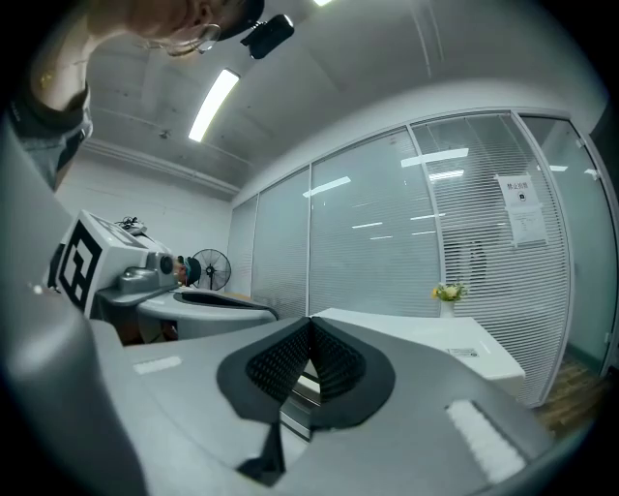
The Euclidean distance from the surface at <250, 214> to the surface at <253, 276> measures 3 feet.
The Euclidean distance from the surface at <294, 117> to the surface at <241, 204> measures 6 feet.
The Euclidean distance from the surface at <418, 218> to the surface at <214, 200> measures 12 feet.
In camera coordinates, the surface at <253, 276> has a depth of 7 feet.
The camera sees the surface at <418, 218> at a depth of 3 feet.
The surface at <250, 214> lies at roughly 8 feet from the camera.
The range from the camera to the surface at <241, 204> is 9 feet.
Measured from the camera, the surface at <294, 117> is 6 feet away.
